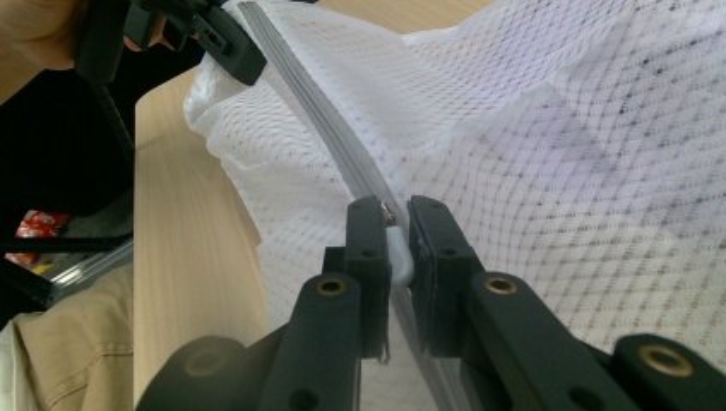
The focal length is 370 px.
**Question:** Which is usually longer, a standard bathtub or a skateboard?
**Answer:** A standard bathtub is usually longer than a skateboard.

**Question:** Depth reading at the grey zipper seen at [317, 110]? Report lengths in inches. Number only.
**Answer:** 6.4

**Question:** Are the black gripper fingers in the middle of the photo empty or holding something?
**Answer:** They are holding the zipper's pull tab between them.

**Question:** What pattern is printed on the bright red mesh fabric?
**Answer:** the mesh is white, not red

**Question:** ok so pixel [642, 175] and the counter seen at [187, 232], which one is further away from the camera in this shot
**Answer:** counter seen at [187, 232]

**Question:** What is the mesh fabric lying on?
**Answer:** a light wooden tabletop

